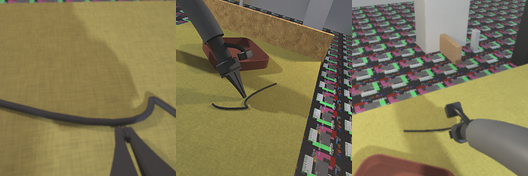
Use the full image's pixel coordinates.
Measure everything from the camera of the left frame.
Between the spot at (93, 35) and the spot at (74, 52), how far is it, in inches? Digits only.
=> 1.6
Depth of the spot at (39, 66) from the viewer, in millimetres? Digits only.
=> 159
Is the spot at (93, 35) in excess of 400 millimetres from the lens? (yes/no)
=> no
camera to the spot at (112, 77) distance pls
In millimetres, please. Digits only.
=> 154
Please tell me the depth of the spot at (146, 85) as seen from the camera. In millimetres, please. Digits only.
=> 150
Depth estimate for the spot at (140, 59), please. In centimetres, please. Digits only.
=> 17.1
